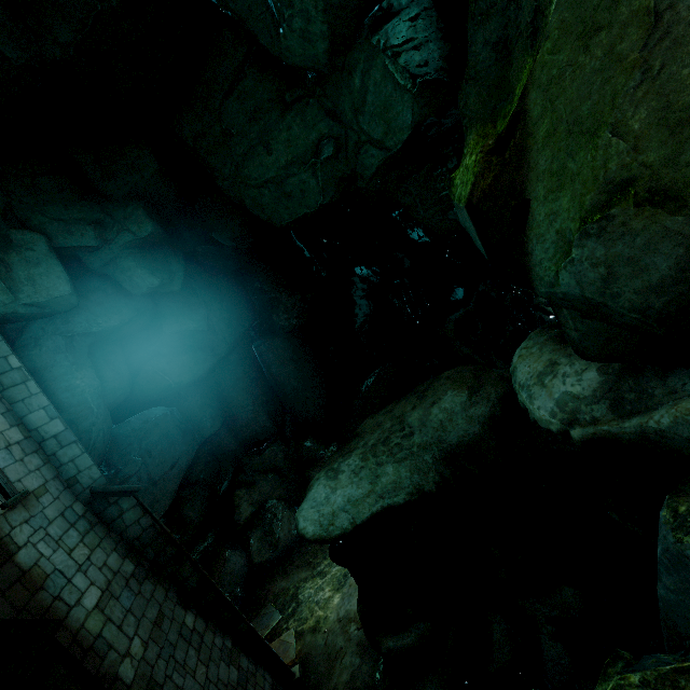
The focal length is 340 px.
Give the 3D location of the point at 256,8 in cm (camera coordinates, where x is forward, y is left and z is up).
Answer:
(620, 160, 606)

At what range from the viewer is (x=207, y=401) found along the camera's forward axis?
52.3ft

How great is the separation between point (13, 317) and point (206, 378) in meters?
8.60

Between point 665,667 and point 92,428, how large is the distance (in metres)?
11.2

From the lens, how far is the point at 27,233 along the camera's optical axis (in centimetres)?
813

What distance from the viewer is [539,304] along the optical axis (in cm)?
2339

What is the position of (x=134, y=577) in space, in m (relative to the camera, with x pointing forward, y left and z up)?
(7.50, 4.58, -5.05)

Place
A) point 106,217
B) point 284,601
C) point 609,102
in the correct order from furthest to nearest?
1. point 284,601
2. point 106,217
3. point 609,102

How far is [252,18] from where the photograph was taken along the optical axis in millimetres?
6383

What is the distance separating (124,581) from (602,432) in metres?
9.05

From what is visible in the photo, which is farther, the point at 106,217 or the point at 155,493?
the point at 155,493

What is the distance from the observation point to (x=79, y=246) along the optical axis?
8.95 meters

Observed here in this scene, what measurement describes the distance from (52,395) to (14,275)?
9.69 ft

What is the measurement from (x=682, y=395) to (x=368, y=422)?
24.9 ft

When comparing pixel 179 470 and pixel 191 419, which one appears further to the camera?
pixel 191 419

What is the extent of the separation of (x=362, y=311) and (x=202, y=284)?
25.6 ft

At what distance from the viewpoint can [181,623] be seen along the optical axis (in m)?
7.80

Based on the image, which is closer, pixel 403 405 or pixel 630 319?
pixel 630 319

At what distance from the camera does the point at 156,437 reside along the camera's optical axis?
13.1 m

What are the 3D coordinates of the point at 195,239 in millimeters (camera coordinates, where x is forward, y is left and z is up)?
(13117, 5677, 3997)

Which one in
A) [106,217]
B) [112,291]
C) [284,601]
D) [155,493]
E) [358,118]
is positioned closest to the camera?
[358,118]

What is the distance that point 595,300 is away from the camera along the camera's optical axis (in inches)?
121

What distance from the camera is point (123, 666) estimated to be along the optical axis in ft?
19.9
